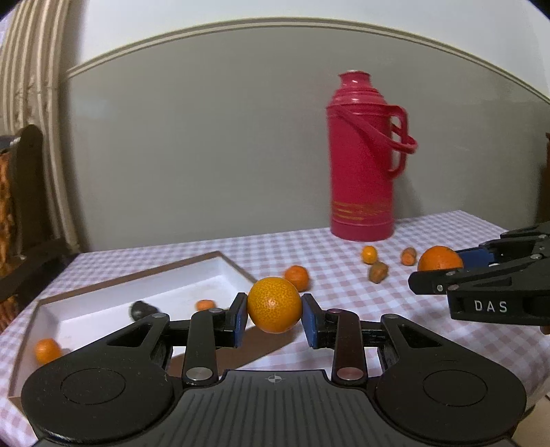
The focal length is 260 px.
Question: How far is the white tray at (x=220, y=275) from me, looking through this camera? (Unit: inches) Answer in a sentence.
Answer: The white tray at (x=220, y=275) sits 16.8in from the camera.

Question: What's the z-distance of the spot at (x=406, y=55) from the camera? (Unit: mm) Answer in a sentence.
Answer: The distance from the camera to the spot at (x=406, y=55) is 529mm.

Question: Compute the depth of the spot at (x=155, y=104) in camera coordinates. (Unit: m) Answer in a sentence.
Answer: Relative to the camera, the spot at (x=155, y=104) sits at a depth of 0.533m.

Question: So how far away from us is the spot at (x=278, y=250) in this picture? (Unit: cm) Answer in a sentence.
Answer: From the lens, the spot at (x=278, y=250) is about 52.4cm away.

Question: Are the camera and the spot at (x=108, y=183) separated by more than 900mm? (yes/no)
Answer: no

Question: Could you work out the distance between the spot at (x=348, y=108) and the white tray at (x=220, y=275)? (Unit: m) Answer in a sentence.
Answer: The actual distance between the spot at (x=348, y=108) and the white tray at (x=220, y=275) is close to 0.399m.

